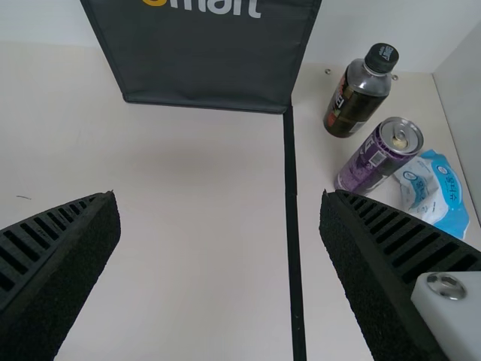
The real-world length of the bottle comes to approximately 0.164 meters.
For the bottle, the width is 0.071 meters.
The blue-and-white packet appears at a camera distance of 0.426 meters.
